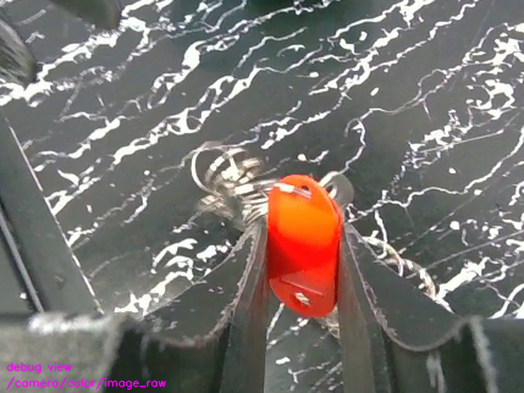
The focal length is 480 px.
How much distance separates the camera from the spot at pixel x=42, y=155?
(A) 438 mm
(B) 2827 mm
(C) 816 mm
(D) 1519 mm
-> (A)
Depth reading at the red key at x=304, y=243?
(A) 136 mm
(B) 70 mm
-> (A)
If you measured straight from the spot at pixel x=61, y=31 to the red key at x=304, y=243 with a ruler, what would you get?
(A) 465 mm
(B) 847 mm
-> (A)
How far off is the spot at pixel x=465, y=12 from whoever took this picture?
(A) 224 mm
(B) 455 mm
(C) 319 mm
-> (B)
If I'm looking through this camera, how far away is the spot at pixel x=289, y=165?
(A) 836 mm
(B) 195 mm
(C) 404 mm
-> (C)
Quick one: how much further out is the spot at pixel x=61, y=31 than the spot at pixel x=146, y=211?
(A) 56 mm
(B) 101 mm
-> (B)
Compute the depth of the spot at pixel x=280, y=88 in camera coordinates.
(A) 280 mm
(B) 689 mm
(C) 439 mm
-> (C)
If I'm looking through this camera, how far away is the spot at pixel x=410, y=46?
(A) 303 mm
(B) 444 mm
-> (B)
